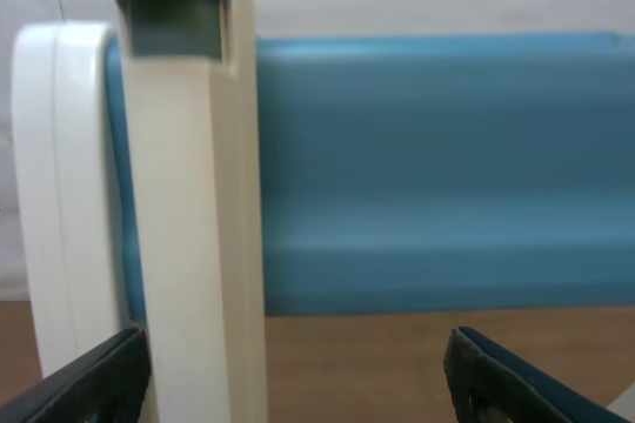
In this picture, the pipette at pixel [199, 223] is left of the gripper or right? left
whats the distance to the stand at pixel [65, 176] from the gripper fingers
Give it in cm. 6.8
Find the distance between the pipette at pixel [199, 223] and the camera. Give it in cm. 7.7
